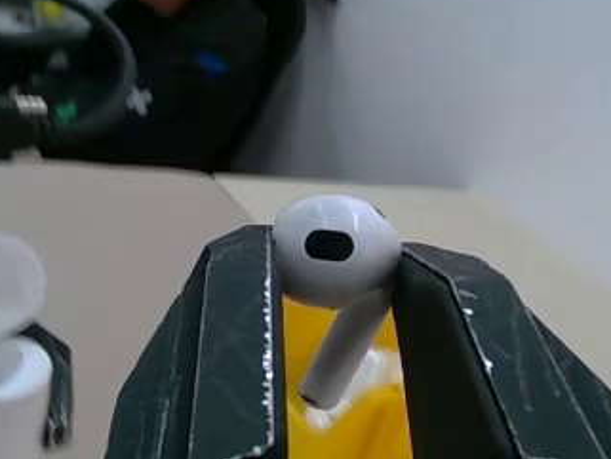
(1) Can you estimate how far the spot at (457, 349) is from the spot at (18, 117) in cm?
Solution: 19.4
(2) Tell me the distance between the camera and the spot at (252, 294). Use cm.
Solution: 7.4
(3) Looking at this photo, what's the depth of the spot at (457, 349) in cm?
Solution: 7.0
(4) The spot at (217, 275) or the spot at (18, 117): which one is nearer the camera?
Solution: spot at (217, 275)
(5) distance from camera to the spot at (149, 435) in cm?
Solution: 6.0
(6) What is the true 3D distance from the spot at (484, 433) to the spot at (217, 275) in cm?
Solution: 3.1
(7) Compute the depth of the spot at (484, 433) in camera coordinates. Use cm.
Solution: 6.3
